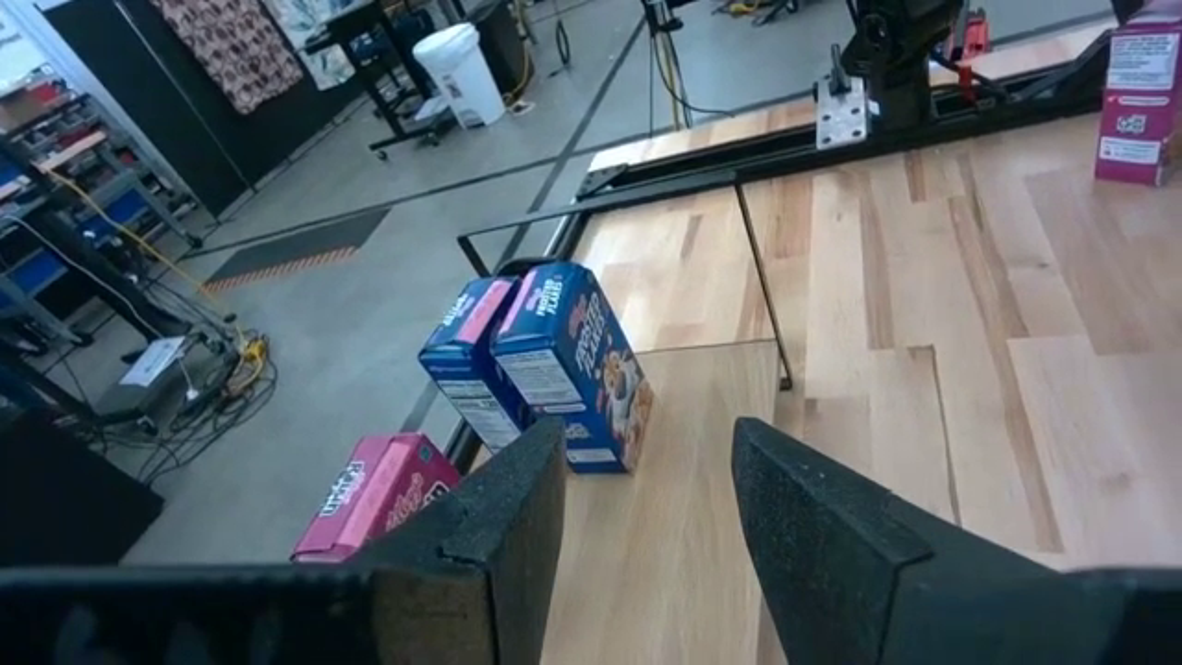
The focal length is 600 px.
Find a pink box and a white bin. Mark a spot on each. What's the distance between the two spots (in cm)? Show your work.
Pink box: pixel (399, 473), depth ~ 28.5 cm
White bin: pixel (449, 56), depth ~ 391.5 cm
Offset in the image plane ~ 210.7 cm
Depth offset = 391.5 - 28.5 = 363.0 cm
Straight-line distance = sqrt(offset in the image plane**2 + depth offset**2) = sqrt(210.7**2 + 363.0**2) = 419.7 cm
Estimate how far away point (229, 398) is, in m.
2.721
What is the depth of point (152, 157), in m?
4.661
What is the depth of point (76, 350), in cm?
378.0
